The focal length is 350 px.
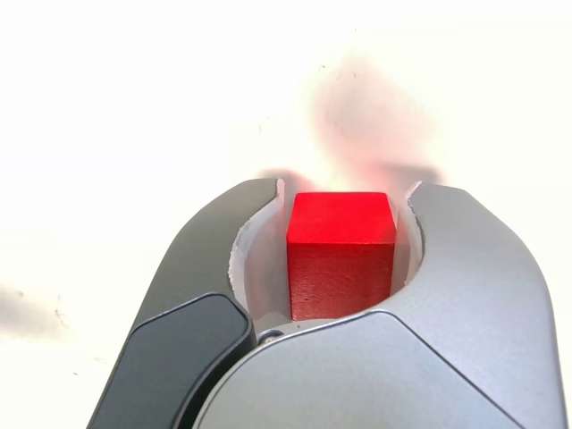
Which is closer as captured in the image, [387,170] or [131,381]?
[131,381]

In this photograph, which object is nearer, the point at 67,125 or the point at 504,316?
the point at 504,316

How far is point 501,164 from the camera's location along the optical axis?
0.140 m

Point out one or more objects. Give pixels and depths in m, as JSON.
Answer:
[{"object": "red cube", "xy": [341, 254], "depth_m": 0.115}]

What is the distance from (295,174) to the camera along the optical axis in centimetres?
15.6

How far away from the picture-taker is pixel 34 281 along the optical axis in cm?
21.7

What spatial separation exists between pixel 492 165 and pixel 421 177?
2.8 centimetres

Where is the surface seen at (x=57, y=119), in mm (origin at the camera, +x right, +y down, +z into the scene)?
(-104, -44, 159)

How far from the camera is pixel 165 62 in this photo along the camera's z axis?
13.9cm

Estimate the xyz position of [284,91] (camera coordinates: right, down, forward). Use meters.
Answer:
(0.001, -0.049, 0.139)

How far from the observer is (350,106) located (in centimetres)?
13.8

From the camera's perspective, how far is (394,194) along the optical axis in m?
0.152

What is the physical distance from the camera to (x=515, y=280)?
0.066 m

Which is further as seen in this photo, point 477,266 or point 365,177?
point 365,177

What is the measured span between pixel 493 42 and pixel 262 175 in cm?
10.0

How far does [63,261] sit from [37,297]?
4.4 centimetres

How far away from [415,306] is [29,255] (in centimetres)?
22.6

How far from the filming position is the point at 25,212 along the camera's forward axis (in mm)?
190
